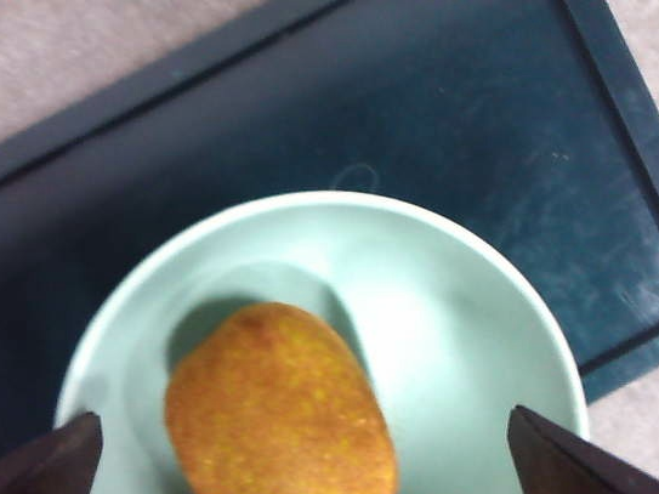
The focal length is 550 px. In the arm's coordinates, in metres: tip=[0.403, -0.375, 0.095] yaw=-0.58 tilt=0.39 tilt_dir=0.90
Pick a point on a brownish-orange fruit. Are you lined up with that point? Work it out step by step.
Brownish-orange fruit: at (280, 436)
Where the gripper would land: (309, 410)
Gap right in the image ~ -0.007 m
Gap up in the image ~ -0.006 m
Image right, in the arm's axes = (cos(yaw), sin(yaw)) = (cos(-0.58), sin(-0.58)) = (0.836, -0.548)
Image up, in the arm's axes = (-sin(yaw), cos(yaw)) = (0.548, 0.836)
Move = gap right * image right + gap up * image up = -0.007 * (0.836, -0.548) + (-0.006) * (0.548, 0.836) = (-0.009, -0.001) m
New position = tip + move = (0.403, -0.375) + (-0.009, -0.001) = (0.394, -0.376) m
Distance to move = sqrt((-0.009)**2 + (-0.001)**2) = 0.009 m
Lined up (within 0.02 m)? 0.009 < 0.02, so yes
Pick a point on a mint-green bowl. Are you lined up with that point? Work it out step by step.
Mint-green bowl: at (446, 328)
Where the gripper would land: (309, 410)
Gap right in the image ~ 0.046 m
Gap up in the image ~ 0.019 m
Image right, in the arm's axes = (cos(yaw), sin(yaw)) = (cos(-0.58), sin(-0.58)) = (0.836, -0.548)
Image up, in the arm's axes = (-sin(yaw), cos(yaw)) = (0.548, 0.836)
Move = gap right * image right + gap up * image up = 0.046 * (0.836, -0.548) + 0.019 * (0.548, 0.836) = (0.049, -0.009) m
New position = tip + move = (0.403, -0.375) + (0.049, -0.009) = (0.452, -0.384) m
Distance to move = sqrt(0.049**2 + (-0.009)**2) = 0.050 m
Lined up (within 0.02 m)? 0.050 >= 0.02, so no
